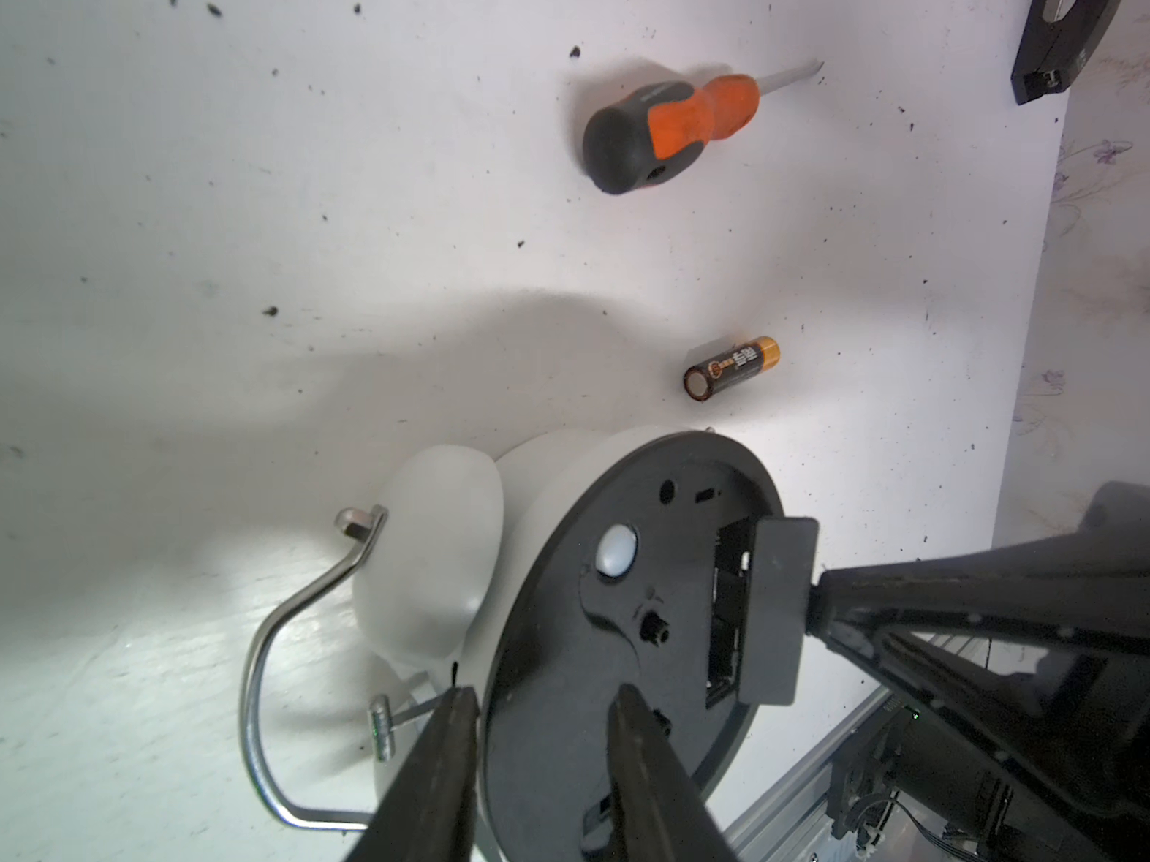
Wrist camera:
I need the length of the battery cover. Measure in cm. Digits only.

5.4

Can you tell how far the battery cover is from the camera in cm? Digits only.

14.0

